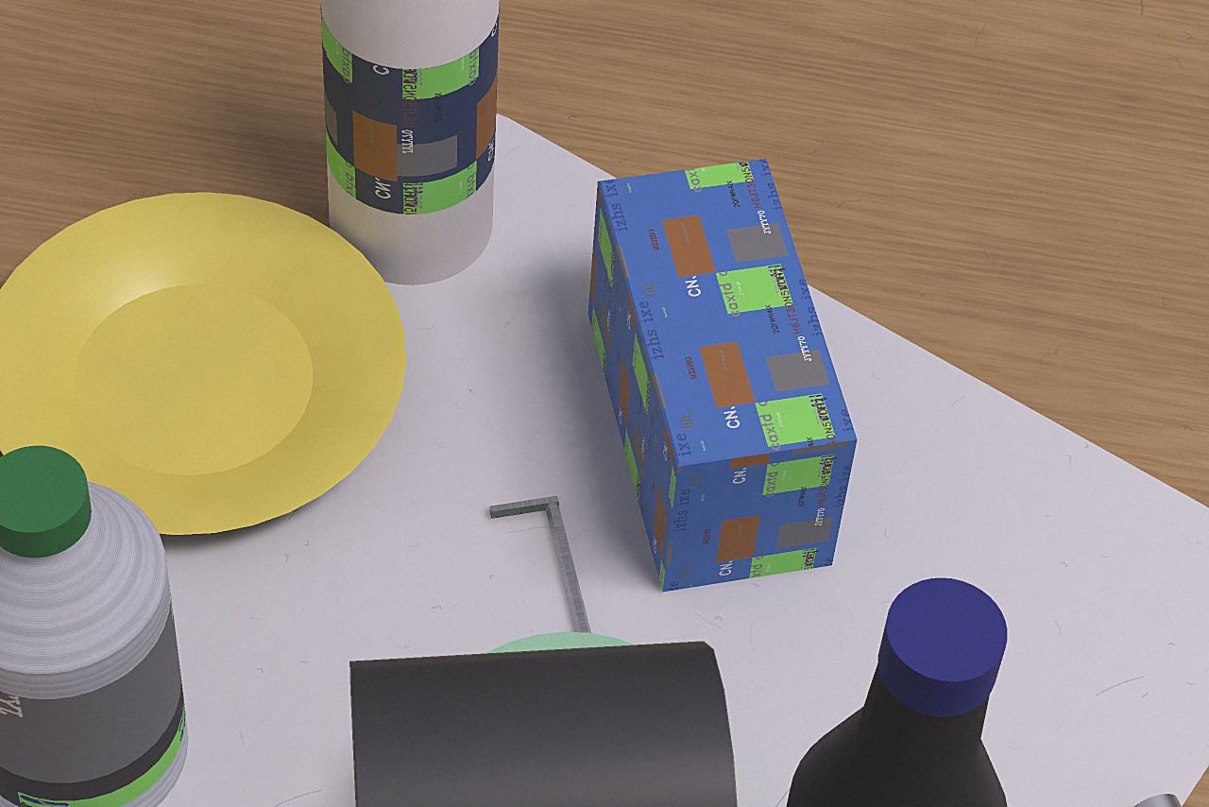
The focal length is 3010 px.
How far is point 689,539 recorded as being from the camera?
0.993 meters

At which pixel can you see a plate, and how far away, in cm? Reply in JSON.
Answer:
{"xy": [201, 356], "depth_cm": 106.1}

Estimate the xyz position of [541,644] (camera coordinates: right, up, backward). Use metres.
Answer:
(-0.020, -0.076, -0.947)

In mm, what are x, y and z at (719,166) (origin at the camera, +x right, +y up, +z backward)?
(39, 81, -1031)

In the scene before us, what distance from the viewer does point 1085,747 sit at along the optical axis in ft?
3.247

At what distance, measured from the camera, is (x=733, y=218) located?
1018 mm

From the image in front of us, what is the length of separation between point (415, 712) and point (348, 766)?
496 mm

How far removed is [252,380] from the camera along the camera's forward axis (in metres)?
1.056

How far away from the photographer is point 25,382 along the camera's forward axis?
104.1 cm

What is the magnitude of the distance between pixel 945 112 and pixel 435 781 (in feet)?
2.351

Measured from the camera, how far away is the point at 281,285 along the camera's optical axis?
1.077m

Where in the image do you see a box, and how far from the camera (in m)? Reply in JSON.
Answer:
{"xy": [718, 375], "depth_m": 0.978}

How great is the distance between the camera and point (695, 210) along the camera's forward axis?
101.9 centimetres

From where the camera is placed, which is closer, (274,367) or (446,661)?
(446,661)

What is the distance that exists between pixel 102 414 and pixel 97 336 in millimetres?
34

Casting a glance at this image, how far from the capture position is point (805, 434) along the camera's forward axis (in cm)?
96.6

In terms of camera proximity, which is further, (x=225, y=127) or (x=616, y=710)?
(x=225, y=127)

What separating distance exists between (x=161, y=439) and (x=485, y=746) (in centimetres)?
57.6

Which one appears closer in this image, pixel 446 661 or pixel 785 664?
pixel 446 661
